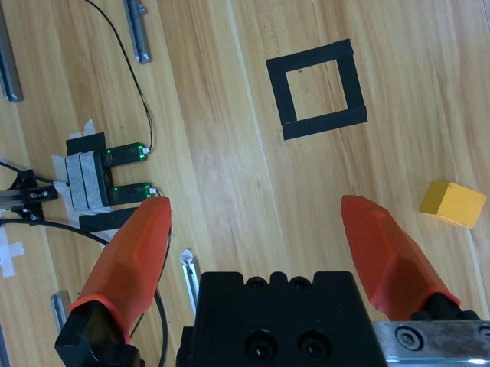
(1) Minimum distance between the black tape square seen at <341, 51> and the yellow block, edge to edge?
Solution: Around 10 centimetres
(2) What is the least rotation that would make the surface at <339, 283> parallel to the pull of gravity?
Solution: Around 26 deg
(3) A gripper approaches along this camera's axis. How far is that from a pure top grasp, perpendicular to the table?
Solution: Around 6 deg
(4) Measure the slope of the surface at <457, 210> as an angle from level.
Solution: Around 0 deg
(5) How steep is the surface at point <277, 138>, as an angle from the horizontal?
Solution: Around 0 deg
